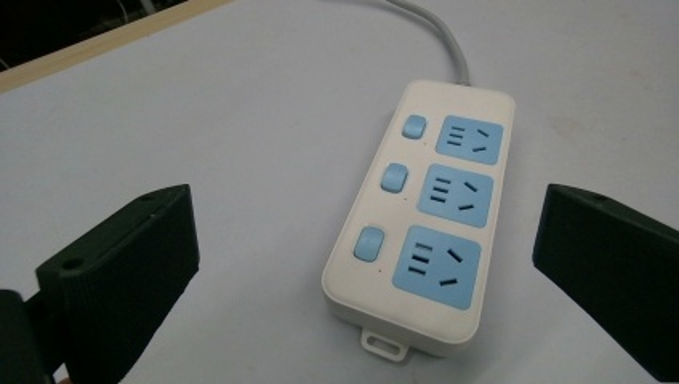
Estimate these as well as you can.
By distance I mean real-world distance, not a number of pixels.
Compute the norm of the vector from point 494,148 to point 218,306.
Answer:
17.6 centimeters
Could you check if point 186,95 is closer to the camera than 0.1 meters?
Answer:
no
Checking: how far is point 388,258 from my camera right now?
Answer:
16.3 centimeters
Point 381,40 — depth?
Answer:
32.4 centimeters
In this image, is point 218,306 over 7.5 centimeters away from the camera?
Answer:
yes
